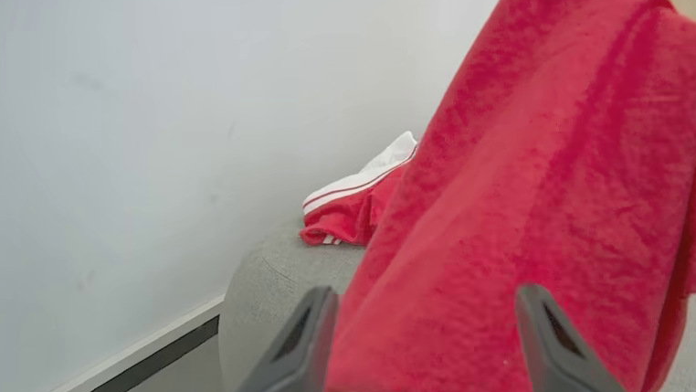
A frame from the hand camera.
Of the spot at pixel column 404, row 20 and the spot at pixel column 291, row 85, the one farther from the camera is the spot at pixel column 404, row 20.
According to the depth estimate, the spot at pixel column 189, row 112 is 0.634 meters from the camera.
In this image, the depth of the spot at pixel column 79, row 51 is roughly 0.513 meters.
